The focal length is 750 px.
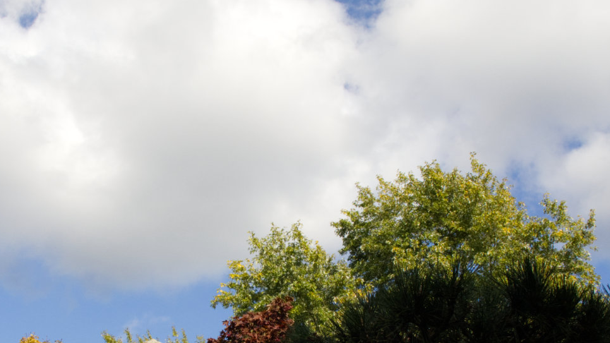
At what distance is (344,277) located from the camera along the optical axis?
2507cm

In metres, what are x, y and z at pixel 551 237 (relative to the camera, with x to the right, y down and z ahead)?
(7.55, 2.13, 24.44)

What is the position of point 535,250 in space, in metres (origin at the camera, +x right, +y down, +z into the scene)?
(6.85, 2.44, 23.59)

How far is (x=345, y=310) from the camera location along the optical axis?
353 inches

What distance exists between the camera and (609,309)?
343 inches

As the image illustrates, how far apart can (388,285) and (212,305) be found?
1892 cm

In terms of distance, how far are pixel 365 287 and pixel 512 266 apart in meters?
13.2

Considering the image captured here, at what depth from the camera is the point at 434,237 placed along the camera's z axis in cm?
2435

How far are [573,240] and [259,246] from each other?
34.2 feet

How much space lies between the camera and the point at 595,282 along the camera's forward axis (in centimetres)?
2281

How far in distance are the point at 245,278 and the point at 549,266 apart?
724 inches

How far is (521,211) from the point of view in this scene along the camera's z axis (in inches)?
1005

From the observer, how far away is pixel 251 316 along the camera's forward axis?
17.2 metres

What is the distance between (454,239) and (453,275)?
51.6 ft

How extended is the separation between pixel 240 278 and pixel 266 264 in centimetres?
122

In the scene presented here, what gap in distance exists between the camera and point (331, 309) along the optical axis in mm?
11963

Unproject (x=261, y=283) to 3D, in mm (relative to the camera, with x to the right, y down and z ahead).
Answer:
(-1588, 4011, 26562)

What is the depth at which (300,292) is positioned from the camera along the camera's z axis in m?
25.3
